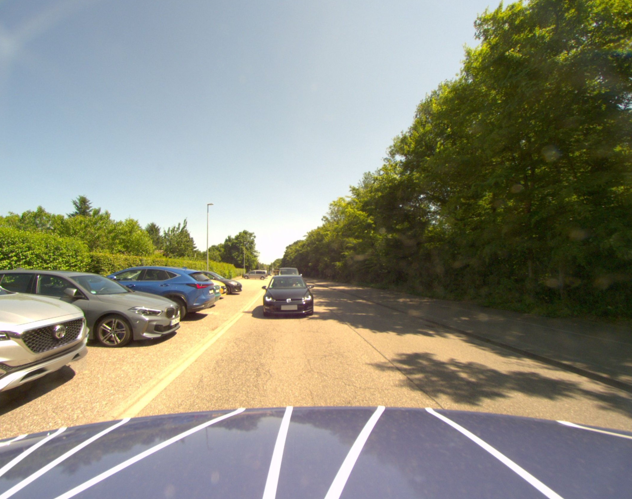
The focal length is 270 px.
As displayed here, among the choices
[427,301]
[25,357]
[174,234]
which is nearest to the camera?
[25,357]

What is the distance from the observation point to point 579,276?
10534 millimetres

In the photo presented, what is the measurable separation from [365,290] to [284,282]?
16.3 m

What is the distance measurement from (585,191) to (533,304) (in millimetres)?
5243

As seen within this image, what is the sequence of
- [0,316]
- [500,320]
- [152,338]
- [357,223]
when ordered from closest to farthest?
[0,316] → [152,338] → [500,320] → [357,223]

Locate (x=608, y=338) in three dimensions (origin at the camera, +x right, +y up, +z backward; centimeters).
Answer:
(790, -246, -806)

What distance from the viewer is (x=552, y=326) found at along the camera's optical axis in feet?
31.7

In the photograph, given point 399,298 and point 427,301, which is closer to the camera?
point 427,301

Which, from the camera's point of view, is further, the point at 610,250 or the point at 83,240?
the point at 83,240

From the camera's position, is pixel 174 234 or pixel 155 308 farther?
pixel 174 234

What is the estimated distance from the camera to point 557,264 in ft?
29.8

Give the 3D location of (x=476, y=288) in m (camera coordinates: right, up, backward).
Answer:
(8.68, -2.19, -15.70)

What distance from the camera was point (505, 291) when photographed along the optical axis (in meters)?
13.7

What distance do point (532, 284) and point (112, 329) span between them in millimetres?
15306

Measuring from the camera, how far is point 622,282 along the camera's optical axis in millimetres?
8929

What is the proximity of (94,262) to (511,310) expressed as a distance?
18.8m

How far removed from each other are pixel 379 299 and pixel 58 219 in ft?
64.0

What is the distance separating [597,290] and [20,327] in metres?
14.1

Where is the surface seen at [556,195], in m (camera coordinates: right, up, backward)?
(7.44, 1.63, -9.45)

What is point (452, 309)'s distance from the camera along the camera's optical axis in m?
13.9

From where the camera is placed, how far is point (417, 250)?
22768mm

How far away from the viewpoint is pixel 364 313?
12.2 m

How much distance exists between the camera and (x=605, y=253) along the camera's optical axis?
743 cm
